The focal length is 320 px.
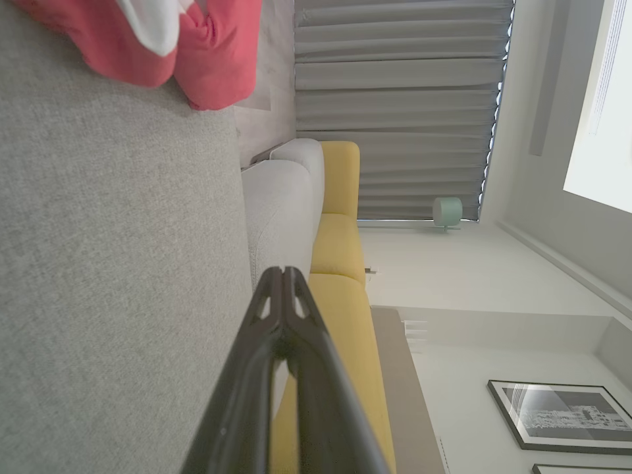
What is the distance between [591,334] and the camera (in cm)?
200.8

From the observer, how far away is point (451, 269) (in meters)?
2.52

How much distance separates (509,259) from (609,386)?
1169mm

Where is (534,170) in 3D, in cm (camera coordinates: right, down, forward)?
(183.9, -56.3, 290.5)

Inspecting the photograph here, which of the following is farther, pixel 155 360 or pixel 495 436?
pixel 495 436

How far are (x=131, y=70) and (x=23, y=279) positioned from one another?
0.09 meters

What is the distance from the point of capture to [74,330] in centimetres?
12.9

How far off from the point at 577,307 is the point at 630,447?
0.91 metres

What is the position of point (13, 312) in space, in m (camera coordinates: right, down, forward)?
(-0.109, 0.027, 0.101)

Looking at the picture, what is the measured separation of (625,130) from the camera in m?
1.91

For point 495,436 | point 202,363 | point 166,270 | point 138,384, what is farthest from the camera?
point 495,436

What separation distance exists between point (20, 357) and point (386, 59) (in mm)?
3616

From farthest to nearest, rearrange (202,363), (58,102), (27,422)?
1. (202,363)
2. (58,102)
3. (27,422)

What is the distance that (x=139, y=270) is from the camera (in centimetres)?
18.0

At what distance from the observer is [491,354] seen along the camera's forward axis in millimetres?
1922

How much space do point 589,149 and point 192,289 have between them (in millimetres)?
2672

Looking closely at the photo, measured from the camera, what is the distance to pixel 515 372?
70.07 inches

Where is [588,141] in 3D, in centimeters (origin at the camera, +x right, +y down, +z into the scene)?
(169.4, -59.6, 214.3)

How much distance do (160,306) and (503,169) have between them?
3641 mm

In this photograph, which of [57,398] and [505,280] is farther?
[505,280]

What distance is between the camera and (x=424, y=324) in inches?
80.62

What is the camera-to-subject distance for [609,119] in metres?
2.01

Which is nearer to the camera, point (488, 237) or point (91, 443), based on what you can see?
point (91, 443)
